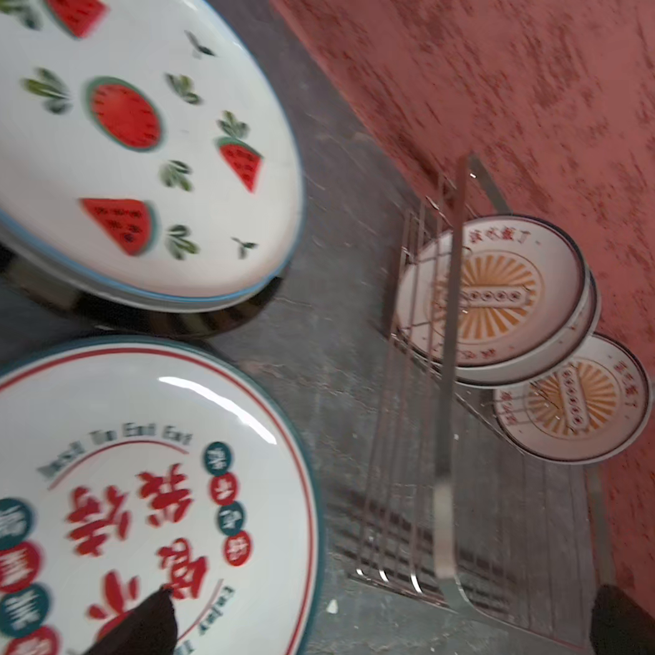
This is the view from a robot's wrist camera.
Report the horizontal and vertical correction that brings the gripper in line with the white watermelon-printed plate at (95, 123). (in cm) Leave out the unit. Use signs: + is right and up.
(-15.3, 9.8)
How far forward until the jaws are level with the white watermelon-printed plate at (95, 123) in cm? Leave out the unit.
19.2
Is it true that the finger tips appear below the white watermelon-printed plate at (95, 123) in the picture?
yes
